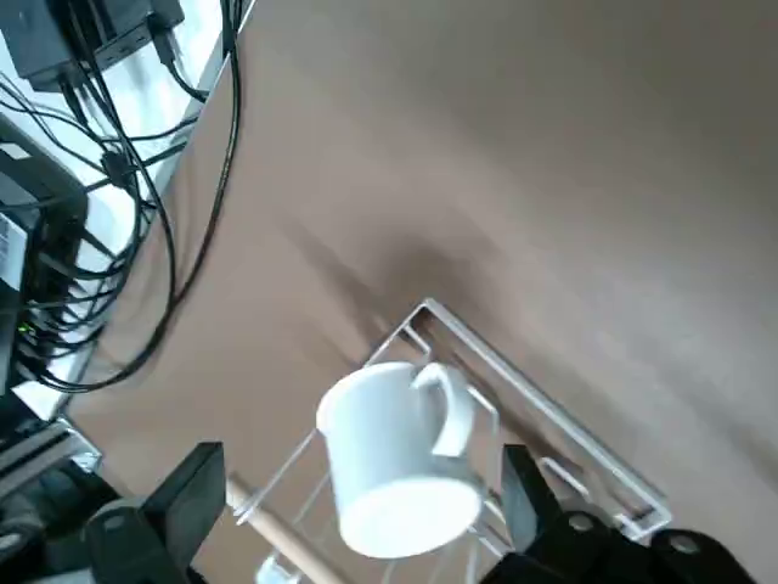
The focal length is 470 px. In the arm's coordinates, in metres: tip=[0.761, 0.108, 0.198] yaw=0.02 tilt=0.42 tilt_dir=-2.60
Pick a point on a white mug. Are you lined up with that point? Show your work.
White mug: at (406, 487)
Where the gripper would land: (482, 288)
Offset right in the picture ≈ 0.004 m
Offset up in the picture ≈ -0.035 m
Picture right, in the arm's axes = (cos(yaw), sin(yaw)) = (cos(0.02), sin(0.02)) = (1.000, 0.020)
Picture up, in the arm's axes = (-sin(yaw), cos(yaw)) = (-0.020, 1.000)
Move = offset right · picture right + offset up · picture up = 0.004 · (1.000, 0.020) + (-0.035) · (-0.020, 1.000) = (0.005, -0.035) m
Goal = tip + move = (0.761, 0.108) + (0.005, -0.035) = (0.766, 0.073) m
Length of the move = √(0.005² + (-0.035)²) = 0.035 m
Lined up (within 0.02 m)? 0.035 ≥ 0.02, so no
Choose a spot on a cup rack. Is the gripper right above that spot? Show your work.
Cup rack: at (311, 565)
Where the gripper would land: (482, 288)
Offset right in the picture ≈ -0.040 m
Offset up in the picture ≈ -0.086 m
Picture right, in the arm's axes = (cos(yaw), sin(yaw)) = (cos(0.02), sin(0.02)) = (1.000, 0.020)
Picture up, in the arm's axes = (-sin(yaw), cos(yaw)) = (-0.020, 1.000)
Move = offset right · picture right + offset up · picture up = -0.040 · (1.000, 0.020) + (-0.086) · (-0.020, 1.000) = (-0.038, -0.087) m
Goal = tip + move = (0.761, 0.108) + (-0.038, -0.087) = (0.723, 0.021) m
Length of the move = √((-0.038)² + (-0.087)²) = 0.095 m
Lined up (within 0.02 m)? 0.095 ≥ 0.02, so no
